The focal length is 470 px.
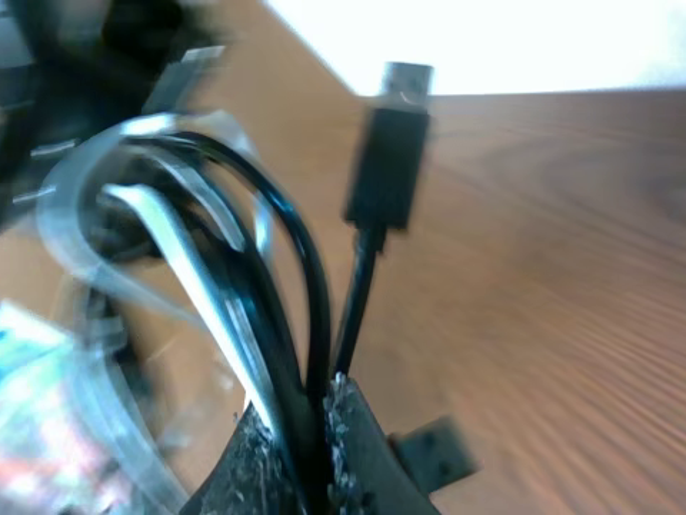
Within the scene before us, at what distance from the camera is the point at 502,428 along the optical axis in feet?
1.186

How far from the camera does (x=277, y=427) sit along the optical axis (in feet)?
0.249

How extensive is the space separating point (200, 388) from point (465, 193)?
518mm

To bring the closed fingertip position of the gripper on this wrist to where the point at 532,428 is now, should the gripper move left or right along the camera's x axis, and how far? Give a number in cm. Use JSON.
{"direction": "right", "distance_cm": 14.4}

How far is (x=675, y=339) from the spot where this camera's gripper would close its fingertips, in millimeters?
314

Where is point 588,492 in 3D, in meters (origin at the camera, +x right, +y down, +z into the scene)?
(0.150, 0.145, 0.300)

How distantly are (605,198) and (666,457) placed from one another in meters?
0.213

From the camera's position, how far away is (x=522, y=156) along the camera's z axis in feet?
1.702

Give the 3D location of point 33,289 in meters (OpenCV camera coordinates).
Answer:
(-0.623, 0.065, 0.871)

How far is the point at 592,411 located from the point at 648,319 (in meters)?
0.074

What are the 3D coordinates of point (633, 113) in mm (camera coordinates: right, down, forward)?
(263, -131, 446)

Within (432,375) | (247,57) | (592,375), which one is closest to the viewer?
(592,375)

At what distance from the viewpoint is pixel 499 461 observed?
0.349 meters

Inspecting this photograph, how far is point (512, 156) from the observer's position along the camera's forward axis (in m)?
0.530

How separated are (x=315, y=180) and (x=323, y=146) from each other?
0.375 ft

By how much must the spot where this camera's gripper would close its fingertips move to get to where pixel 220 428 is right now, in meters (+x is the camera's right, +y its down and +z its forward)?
(-0.164, 0.207, 0.546)

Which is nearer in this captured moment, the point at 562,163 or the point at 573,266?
the point at 573,266

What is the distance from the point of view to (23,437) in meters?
0.986

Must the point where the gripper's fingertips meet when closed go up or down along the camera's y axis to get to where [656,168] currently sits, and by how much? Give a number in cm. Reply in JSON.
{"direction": "up", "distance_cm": 10.7}

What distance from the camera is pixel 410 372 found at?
45.6 centimetres

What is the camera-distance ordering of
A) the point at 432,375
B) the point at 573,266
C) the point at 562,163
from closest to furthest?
the point at 573,266 → the point at 432,375 → the point at 562,163

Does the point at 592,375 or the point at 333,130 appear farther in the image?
the point at 333,130

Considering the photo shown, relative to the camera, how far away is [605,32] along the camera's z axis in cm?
43.8

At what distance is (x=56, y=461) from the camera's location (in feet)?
3.398

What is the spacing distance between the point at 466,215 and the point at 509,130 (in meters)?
0.121

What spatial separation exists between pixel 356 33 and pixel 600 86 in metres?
0.405

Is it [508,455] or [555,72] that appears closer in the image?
[508,455]
